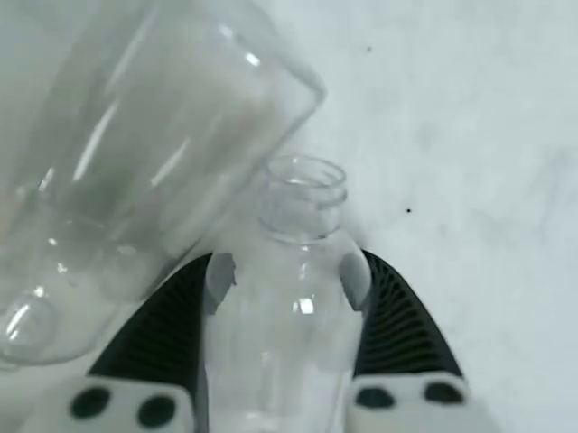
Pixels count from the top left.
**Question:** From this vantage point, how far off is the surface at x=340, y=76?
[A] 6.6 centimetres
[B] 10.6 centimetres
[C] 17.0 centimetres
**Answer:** [B]

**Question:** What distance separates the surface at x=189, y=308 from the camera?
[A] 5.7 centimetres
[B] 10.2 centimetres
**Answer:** [B]

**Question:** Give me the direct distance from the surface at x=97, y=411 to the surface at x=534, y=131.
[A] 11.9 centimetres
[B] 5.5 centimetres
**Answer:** [A]

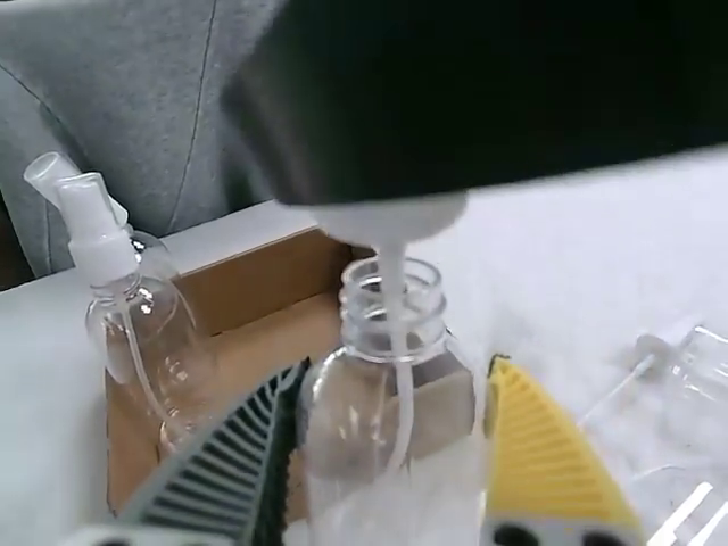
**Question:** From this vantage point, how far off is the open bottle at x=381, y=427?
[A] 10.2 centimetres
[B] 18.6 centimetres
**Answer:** [A]

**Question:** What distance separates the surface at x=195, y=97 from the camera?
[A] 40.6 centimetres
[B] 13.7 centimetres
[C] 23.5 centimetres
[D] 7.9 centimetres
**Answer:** [A]

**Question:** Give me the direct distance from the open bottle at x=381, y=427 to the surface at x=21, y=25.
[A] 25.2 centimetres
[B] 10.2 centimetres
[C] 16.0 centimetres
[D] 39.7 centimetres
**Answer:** [D]

